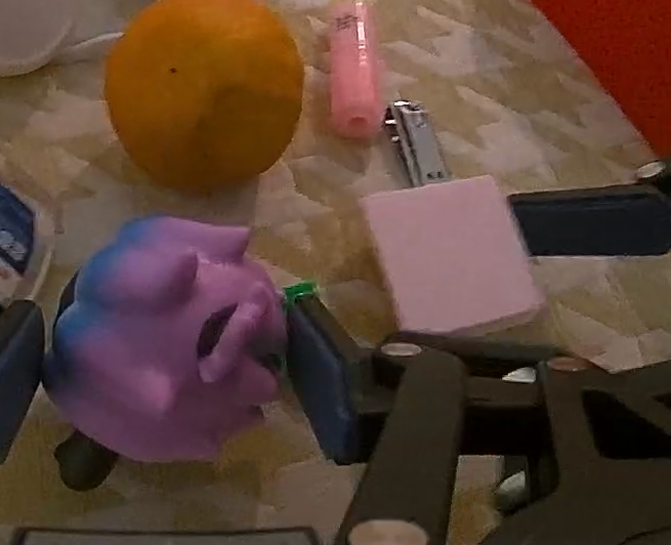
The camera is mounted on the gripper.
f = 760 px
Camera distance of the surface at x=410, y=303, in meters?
approximately 0.192 m
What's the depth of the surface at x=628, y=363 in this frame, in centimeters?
approximately 20.9 cm
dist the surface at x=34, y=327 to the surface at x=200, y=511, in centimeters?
approximately 6.2 cm
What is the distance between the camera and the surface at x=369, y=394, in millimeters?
approximately 107 mm
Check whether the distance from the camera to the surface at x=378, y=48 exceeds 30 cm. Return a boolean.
false
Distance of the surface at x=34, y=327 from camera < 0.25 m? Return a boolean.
true
